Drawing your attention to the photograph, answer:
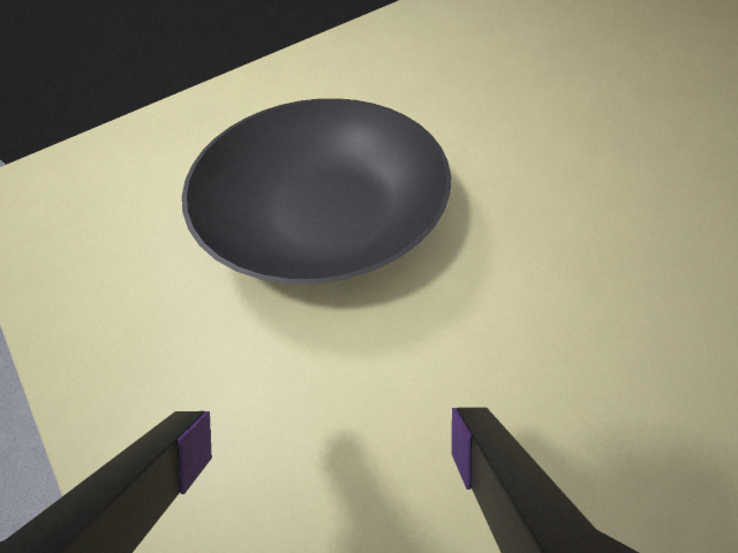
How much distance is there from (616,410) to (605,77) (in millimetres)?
347

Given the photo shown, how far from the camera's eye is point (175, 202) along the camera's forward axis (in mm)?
237

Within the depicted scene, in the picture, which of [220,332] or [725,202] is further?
[725,202]

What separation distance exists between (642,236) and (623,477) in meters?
0.16

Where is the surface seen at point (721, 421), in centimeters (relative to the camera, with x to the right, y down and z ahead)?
(17.5, 7.2, 15.2)

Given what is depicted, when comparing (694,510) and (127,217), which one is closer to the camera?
(694,510)

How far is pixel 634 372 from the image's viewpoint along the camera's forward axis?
0.540 ft

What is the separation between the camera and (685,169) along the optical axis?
246 mm

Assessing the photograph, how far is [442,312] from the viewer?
0.18 m

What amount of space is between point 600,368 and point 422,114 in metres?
0.25

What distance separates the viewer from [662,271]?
197 millimetres

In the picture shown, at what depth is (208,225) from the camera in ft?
0.62

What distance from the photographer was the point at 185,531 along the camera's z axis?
133 mm

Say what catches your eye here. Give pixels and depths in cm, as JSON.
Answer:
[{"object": "bowl", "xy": [316, 190], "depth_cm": 23.5}]

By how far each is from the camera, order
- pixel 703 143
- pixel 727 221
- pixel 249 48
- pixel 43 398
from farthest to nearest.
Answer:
pixel 249 48 > pixel 703 143 > pixel 727 221 > pixel 43 398

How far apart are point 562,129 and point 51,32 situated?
2.115ft

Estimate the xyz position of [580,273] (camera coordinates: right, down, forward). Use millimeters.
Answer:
(137, -2, 197)

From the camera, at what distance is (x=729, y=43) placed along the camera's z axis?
357mm
